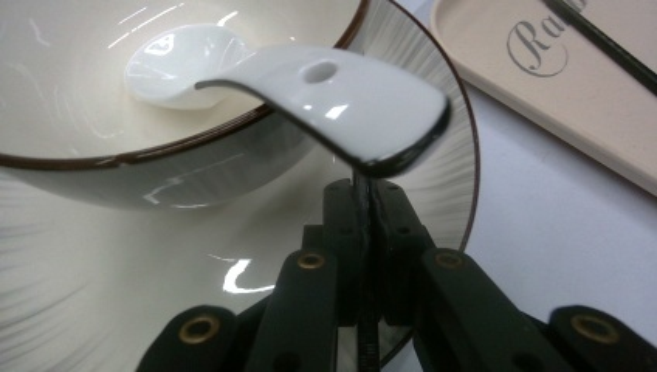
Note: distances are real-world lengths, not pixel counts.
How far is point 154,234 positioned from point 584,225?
165 millimetres

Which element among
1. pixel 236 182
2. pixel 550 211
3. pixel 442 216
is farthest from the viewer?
pixel 550 211

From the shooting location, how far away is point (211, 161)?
0.222ft

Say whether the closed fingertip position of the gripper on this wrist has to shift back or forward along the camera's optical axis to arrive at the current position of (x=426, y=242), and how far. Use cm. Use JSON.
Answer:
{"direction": "back", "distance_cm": 3.6}

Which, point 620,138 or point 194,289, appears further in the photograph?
point 620,138

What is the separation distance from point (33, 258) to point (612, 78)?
10.00 inches

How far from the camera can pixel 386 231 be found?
3.07 inches

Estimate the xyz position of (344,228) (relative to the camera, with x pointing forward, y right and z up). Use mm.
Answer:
(81, 4, -10)

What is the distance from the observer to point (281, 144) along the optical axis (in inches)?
2.98

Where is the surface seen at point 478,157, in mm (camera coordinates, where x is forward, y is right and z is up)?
(109, 48, 9)

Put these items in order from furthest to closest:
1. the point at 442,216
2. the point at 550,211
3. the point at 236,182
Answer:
the point at 550,211 → the point at 442,216 → the point at 236,182

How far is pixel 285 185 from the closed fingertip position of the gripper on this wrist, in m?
0.032

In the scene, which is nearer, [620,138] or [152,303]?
[152,303]

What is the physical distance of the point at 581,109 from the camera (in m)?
0.152

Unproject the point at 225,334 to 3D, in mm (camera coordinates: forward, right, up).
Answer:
(56, -17, -24)

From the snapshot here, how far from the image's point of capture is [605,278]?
12.3 centimetres

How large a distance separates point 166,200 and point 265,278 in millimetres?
49

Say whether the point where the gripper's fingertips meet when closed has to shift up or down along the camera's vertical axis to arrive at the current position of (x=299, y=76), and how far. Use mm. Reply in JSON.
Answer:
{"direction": "up", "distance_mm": 25}

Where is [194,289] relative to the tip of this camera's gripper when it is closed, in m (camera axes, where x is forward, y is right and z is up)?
(0.001, -0.055, -0.028)

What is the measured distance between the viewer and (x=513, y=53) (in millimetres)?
165

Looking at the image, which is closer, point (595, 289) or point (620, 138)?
point (595, 289)

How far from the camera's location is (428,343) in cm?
7.0

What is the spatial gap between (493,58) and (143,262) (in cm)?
17.8

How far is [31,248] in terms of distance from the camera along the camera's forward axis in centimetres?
11.7

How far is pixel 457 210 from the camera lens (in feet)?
0.345

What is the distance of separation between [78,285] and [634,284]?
197 mm

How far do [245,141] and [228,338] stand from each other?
0.036 m
